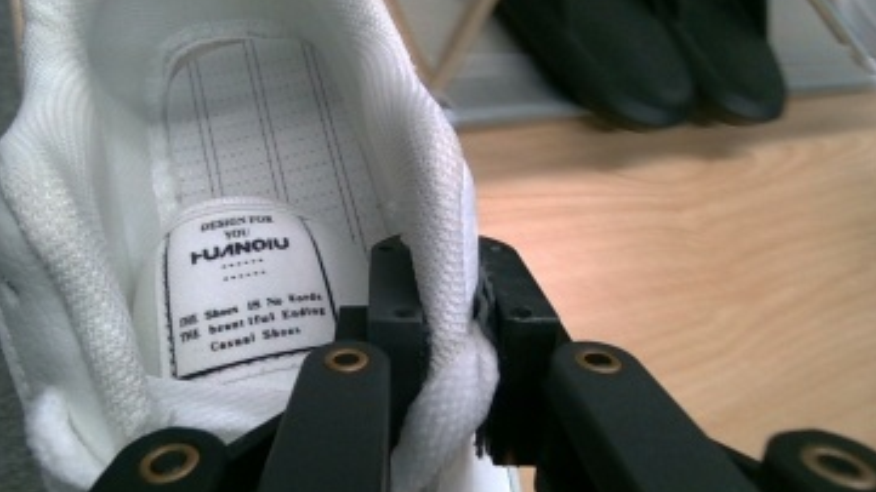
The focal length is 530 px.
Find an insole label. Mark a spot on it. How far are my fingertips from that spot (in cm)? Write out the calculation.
Where the fingertips would meet: pixel (433, 280), depth ≈ 11.2 cm
Insole label: pixel (241, 292), depth ≈ 13.4 cm
Ahead = object depth - fingertip depth = 13.4 - 11.2 = 2.2 cm
Right of the fingertips ≈ -4.7 cm
Down from the fingertips ≈ 0.3 cm
Straight-line distance = √(ahead² + right² + down²) = √(2.2² + (-4.7)² + 0.3²) = 5.2 cm
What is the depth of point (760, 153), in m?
0.365
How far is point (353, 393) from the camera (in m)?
0.065
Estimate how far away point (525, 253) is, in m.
0.262
